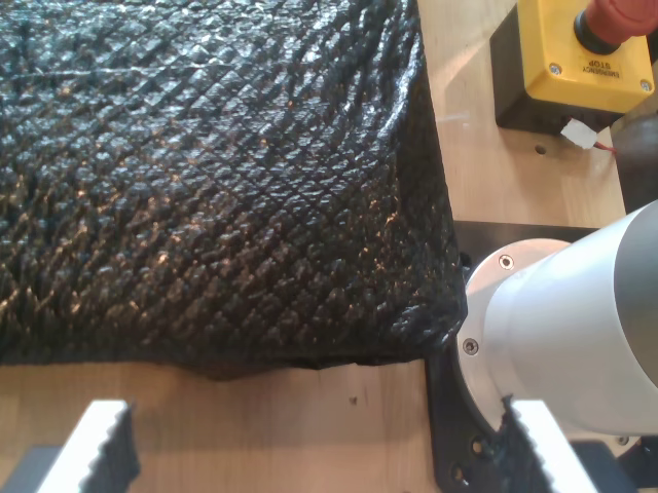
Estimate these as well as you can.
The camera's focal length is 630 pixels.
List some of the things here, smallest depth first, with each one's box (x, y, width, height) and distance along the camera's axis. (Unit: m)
black quilted plastic sheet: [0, 0, 466, 367], 0.227 m
white cable connector: [561, 119, 36, 30], 0.382 m

